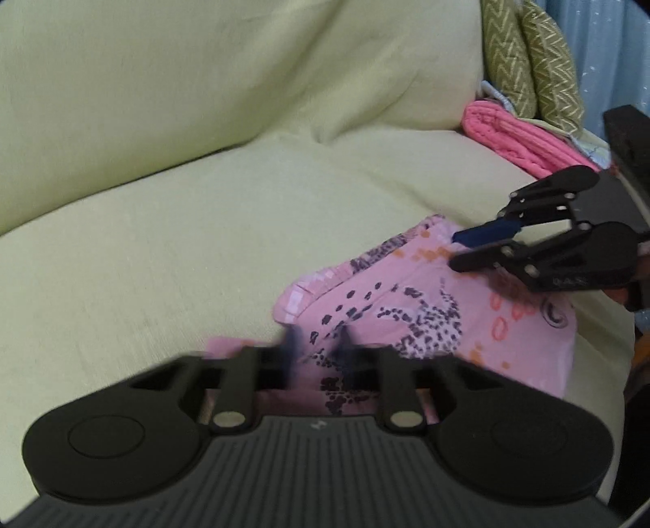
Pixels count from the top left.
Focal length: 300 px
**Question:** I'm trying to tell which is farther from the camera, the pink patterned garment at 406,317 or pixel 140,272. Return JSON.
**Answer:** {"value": "pixel 140,272"}

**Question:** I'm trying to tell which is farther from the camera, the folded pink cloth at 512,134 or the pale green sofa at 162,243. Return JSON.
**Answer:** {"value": "folded pink cloth"}

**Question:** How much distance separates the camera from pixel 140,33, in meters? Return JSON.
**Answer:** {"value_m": 0.198}

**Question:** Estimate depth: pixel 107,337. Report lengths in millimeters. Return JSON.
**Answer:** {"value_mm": 171}

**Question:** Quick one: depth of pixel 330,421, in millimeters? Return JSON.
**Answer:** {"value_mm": 62}

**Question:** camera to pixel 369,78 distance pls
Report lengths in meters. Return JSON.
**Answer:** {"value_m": 0.423}

